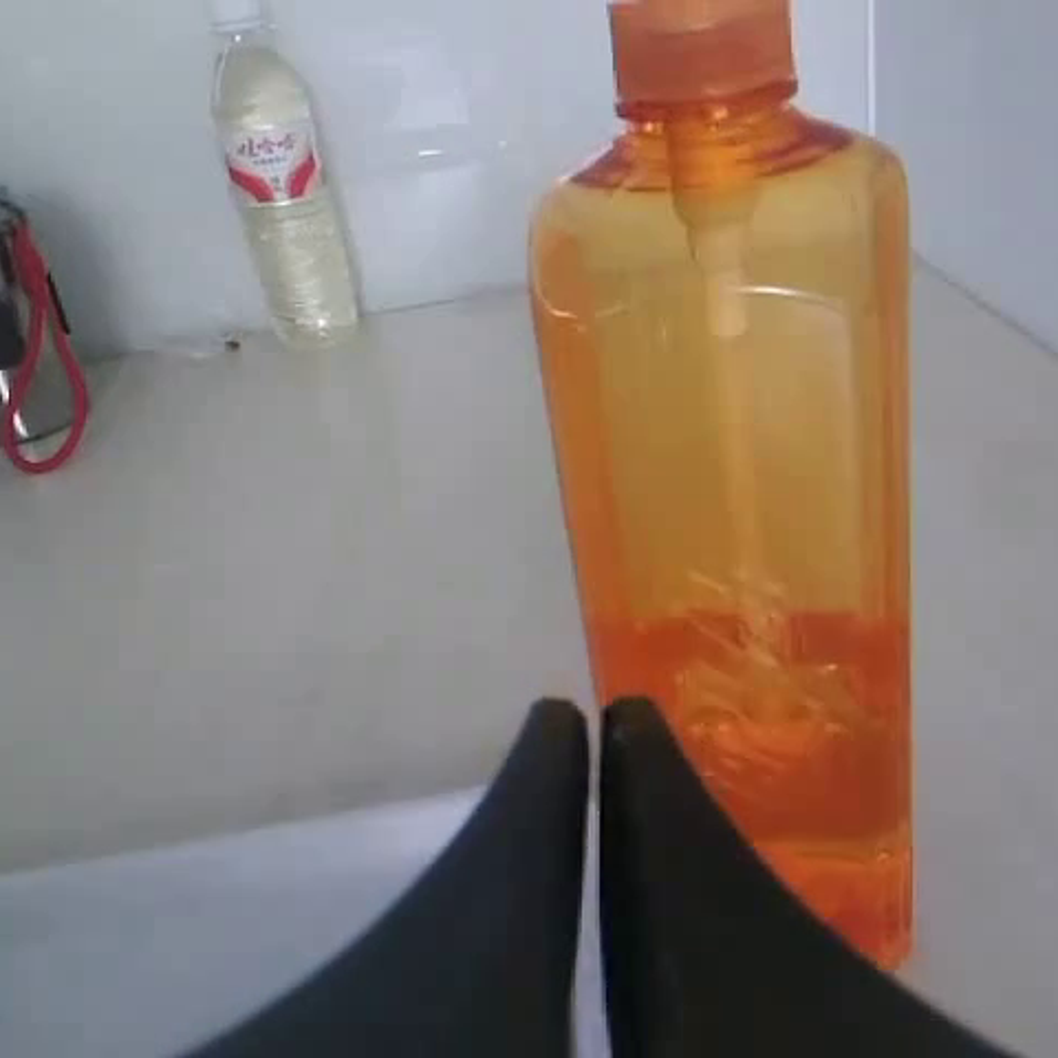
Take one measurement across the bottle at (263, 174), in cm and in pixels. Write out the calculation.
Real span ≈ 6.0 cm
Edge pixels: (232, 182), (320, 160)
Span in the image = √((320 - 232)² + (182 - 160)²) = 91 px
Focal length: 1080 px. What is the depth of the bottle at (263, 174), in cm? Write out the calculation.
Depth = focal length · real span / span in the image = 1080 · 6.0 / 91 = 71.2 cm
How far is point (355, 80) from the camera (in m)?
0.764
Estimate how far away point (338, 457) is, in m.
0.618
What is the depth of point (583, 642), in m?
0.433
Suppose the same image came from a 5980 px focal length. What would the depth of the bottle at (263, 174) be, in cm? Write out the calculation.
Depth = focal length · real span / span in the image = 5980 · 6.0 / 91 = 394.3 cm
